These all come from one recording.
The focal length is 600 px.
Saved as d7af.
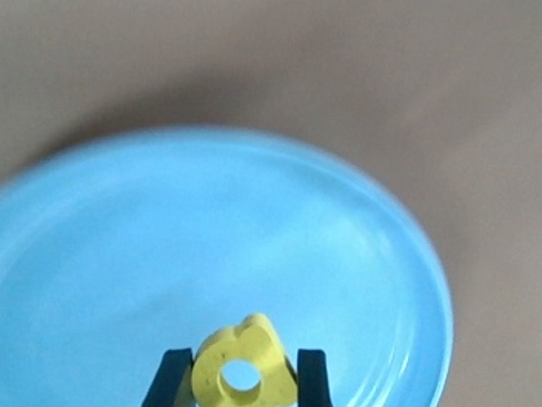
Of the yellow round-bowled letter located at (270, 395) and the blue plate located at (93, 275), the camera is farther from the blue plate.
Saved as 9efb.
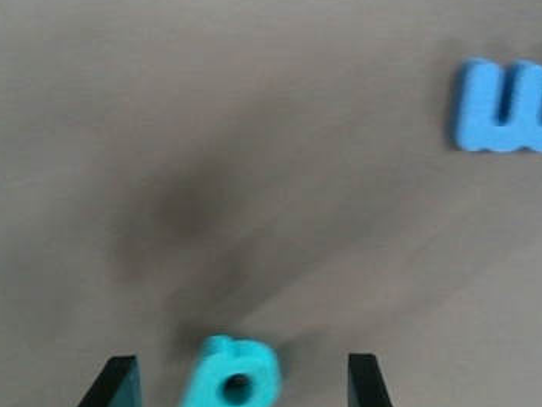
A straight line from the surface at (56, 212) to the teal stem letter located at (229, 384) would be 7.3 centimeters long.
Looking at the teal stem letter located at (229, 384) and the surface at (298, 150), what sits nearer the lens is the surface at (298, 150).
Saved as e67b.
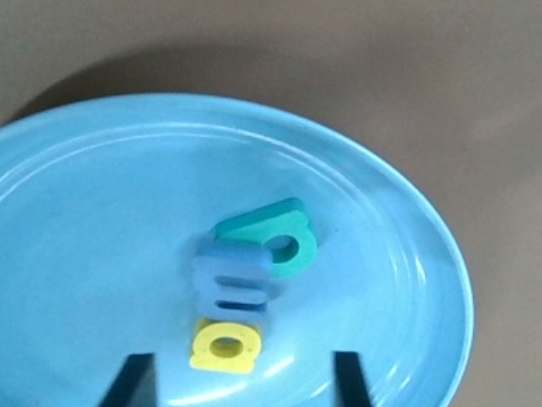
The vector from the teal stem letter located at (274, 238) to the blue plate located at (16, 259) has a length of 8.4 centimeters.
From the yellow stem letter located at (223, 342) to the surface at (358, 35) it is 12.0 centimeters.
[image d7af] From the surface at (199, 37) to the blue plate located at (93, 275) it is 9.1 centimeters.
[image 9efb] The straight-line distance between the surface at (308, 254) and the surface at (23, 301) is 7.7 centimeters.
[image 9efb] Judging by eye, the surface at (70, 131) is 14.5 centimeters from the camera.
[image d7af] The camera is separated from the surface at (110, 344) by 22.8 centimeters.
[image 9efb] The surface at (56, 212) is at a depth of 15.2 centimeters.
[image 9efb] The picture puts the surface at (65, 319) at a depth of 16.5 centimeters.
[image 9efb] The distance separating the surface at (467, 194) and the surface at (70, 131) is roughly 10.9 centimeters.
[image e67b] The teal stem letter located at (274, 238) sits 19.9 centimeters from the camera.
